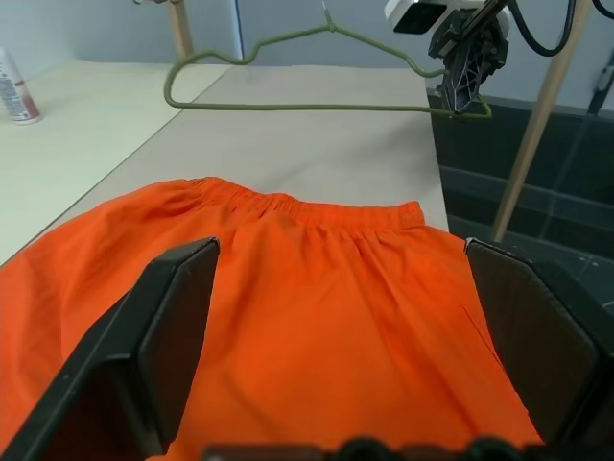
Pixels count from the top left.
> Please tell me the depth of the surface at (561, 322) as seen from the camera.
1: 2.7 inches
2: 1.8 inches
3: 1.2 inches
1: 2.7 inches
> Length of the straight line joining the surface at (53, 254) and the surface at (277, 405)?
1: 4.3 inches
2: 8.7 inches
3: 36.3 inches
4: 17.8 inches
2: 8.7 inches
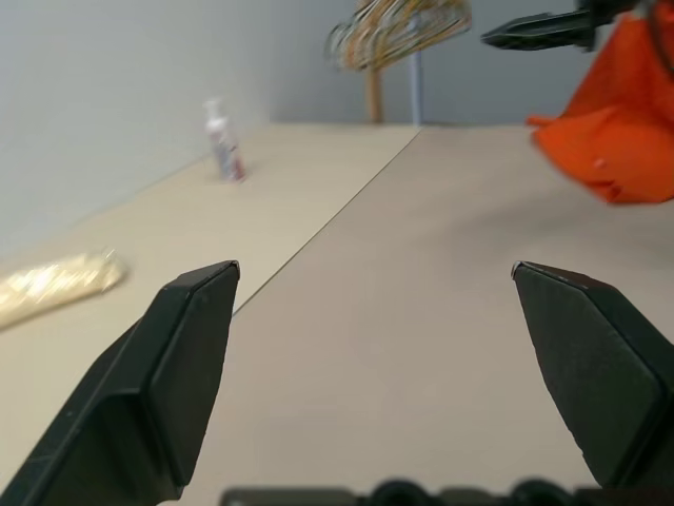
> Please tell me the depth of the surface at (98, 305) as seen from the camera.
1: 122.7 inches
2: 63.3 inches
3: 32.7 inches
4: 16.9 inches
4: 16.9 inches
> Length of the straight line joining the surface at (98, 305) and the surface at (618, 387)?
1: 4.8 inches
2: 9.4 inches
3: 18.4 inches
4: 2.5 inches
3: 18.4 inches
